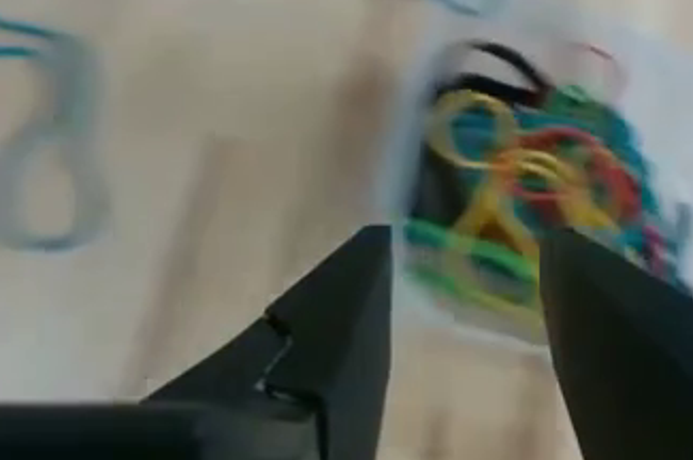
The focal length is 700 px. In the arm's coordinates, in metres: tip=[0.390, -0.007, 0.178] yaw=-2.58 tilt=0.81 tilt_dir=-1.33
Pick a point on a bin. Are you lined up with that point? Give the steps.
Bin: at (540, 182)
Going straight down, the gripper lands at: (288, 371)
Offset right in the image ≈ 0.092 m
Offset up in the image ≈ 0.075 m
Image right, in the arm's axes = (cos(yaw), sin(yaw)) = (cos(-2.58), sin(-2.58)) = (-0.846, -0.533)
Image up, in the arm's axes = (-sin(yaw), cos(yaw)) = (0.533, -0.846)
Move = offset right · image right + offset up · image up = 0.092 · (-0.846, -0.533) + 0.075 · (0.533, -0.846) = (-0.038, -0.112) m
Target = tip + move = (0.390, -0.007) + (-0.038, -0.112) = (0.352, -0.119) m
Length of the move = √((-0.038)² + (-0.112)²) = 0.118 m
Lined up (within 0.02 m)? 0.118 ≥ 0.02, so no
